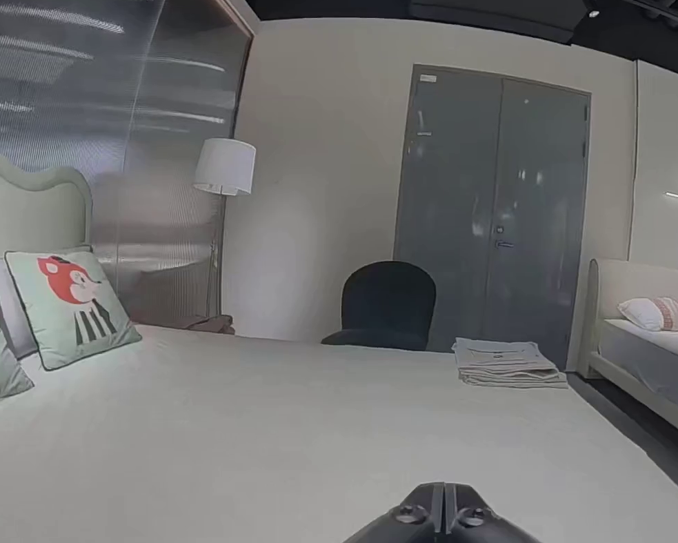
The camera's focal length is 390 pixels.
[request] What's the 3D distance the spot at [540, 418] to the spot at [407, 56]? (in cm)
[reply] Around 285.5 centimeters.
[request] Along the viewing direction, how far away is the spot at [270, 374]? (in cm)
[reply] Around 102.1 centimeters.
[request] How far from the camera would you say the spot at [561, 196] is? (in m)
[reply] The depth is 2.593 meters.
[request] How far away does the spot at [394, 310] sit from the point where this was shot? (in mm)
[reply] The depth is 1929 millimeters.
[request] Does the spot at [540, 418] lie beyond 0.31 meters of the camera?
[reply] Yes
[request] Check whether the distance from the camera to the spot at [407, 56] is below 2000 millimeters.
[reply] No
